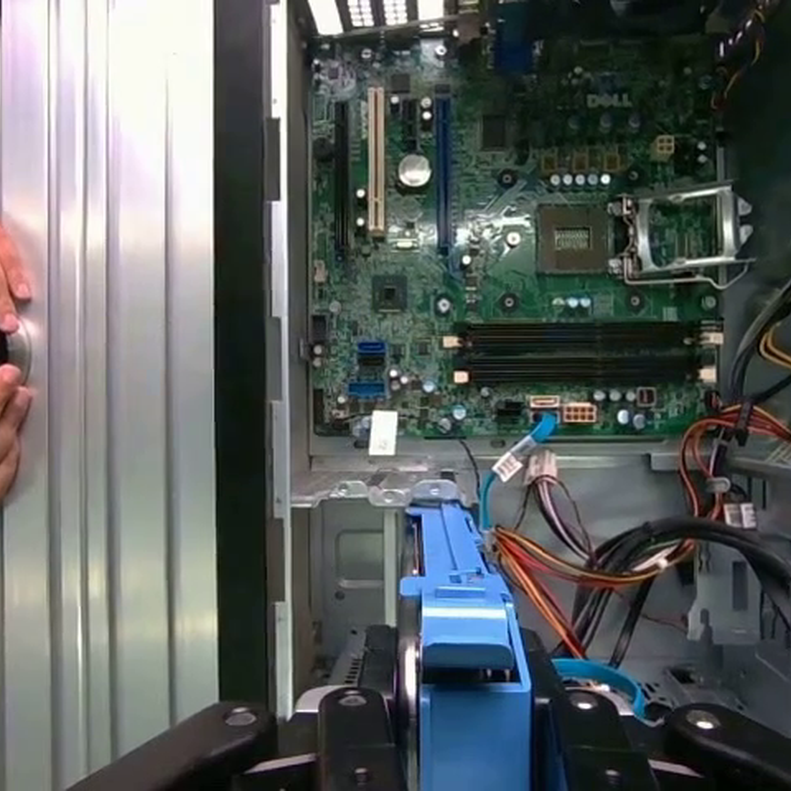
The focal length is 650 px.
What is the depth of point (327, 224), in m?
0.401
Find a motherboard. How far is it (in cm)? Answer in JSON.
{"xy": [478, 308], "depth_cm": 39.6}
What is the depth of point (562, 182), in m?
0.391
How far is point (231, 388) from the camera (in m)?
0.244
